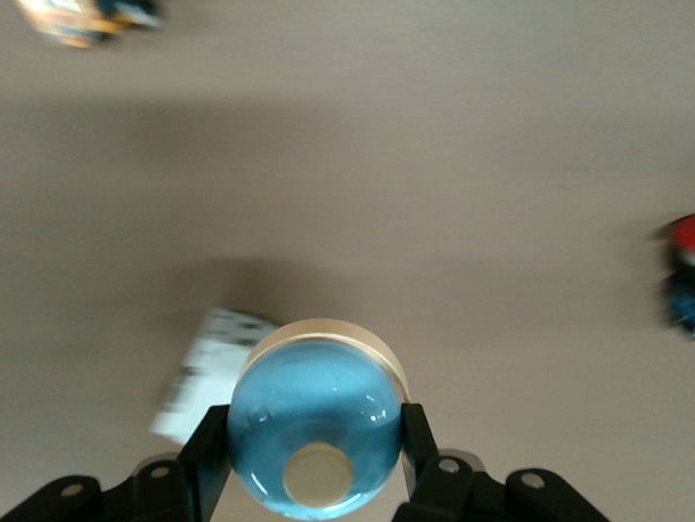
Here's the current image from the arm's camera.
(1) Which is farther away in this picture, the blue bell at 309,404 or the spot at pixel 7,173?
Solution: the spot at pixel 7,173
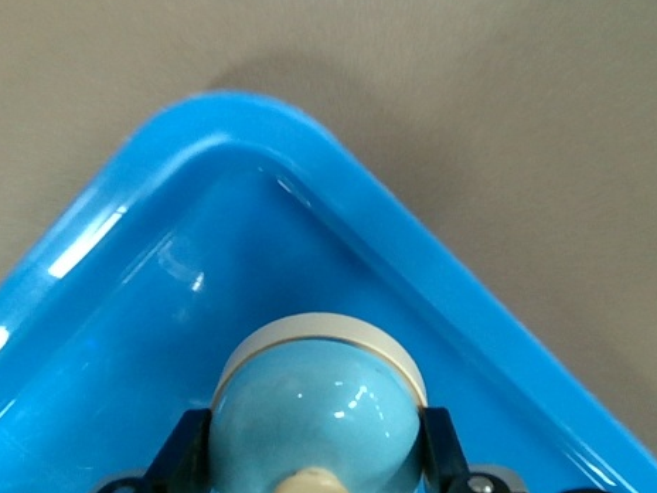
(2) Which is farther away in this picture, the bell at 315,437 or the spot at pixel 14,261?
Solution: the spot at pixel 14,261
